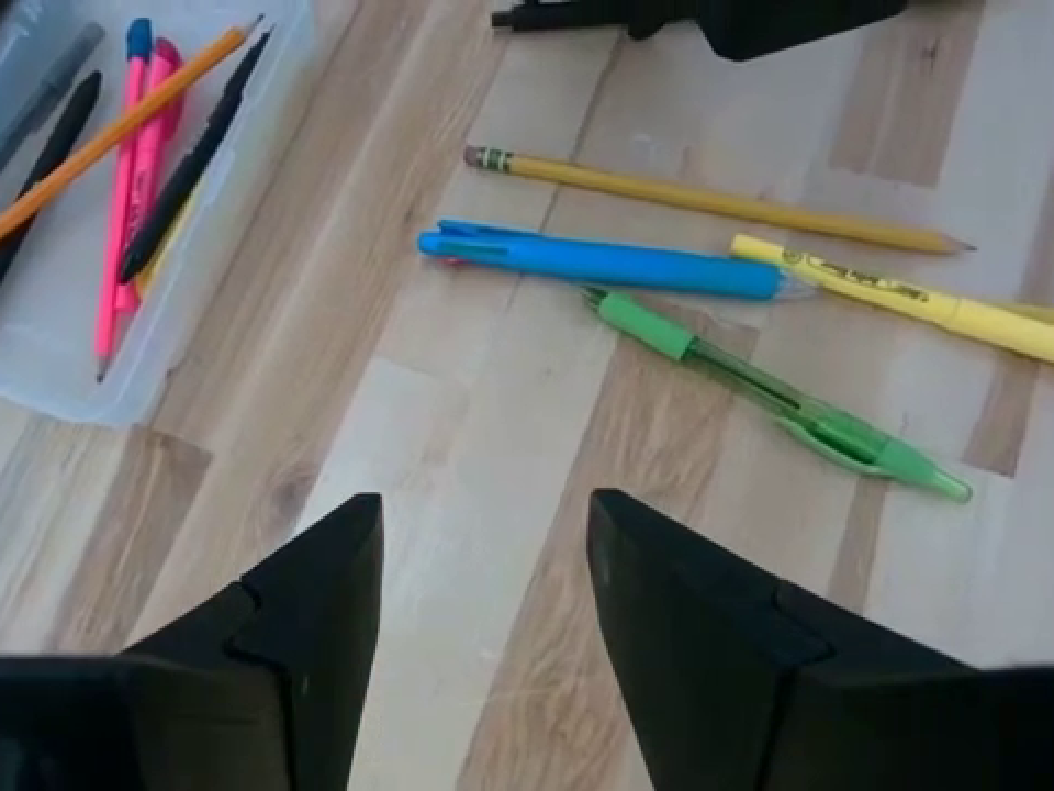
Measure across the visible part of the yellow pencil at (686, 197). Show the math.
Physical size ≈ 19.1 cm
Opposite edges: (464, 156), (967, 249)
Size in pixels = √((967 − 464)² + (249 − 156)²) = 512 px
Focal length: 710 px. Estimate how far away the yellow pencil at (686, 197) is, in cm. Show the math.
Distance = focal length × physical size / size in pixels = 710 × 19.1 / 512 = 26.5 cm
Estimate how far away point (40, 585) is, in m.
0.280
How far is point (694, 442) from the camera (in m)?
0.251
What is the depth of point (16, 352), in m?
0.309
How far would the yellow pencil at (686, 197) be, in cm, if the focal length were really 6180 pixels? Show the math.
Distance = focal length × physical size / size in pixels = 6180 × 19.1 / 512 = 230.5 cm
